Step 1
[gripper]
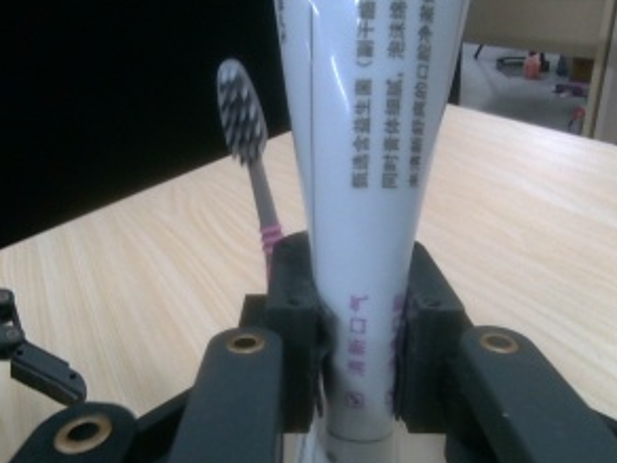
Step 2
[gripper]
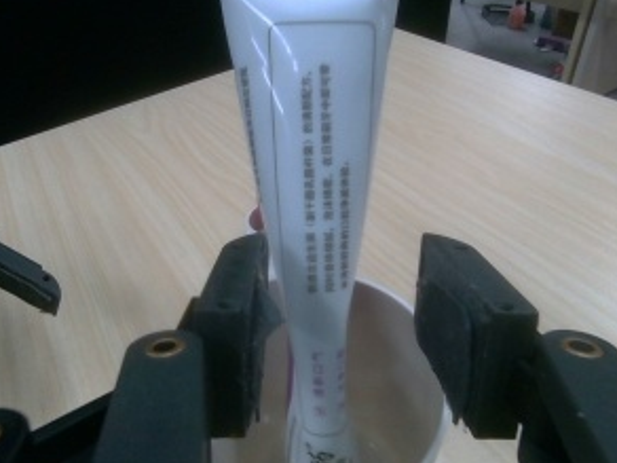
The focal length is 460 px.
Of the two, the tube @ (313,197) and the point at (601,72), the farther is the point at (601,72).
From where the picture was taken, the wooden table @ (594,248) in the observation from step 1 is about 32 cm away.
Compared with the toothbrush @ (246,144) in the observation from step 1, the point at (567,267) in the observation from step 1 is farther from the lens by 17 cm.
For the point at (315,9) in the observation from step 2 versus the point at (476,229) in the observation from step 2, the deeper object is the point at (476,229) in the observation from step 2.
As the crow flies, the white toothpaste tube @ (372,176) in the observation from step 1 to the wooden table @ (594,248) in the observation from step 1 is 31 cm.
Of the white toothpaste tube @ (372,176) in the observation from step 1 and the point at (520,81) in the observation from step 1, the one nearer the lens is the white toothpaste tube @ (372,176) in the observation from step 1.
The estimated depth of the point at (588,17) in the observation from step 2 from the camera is 151 cm.
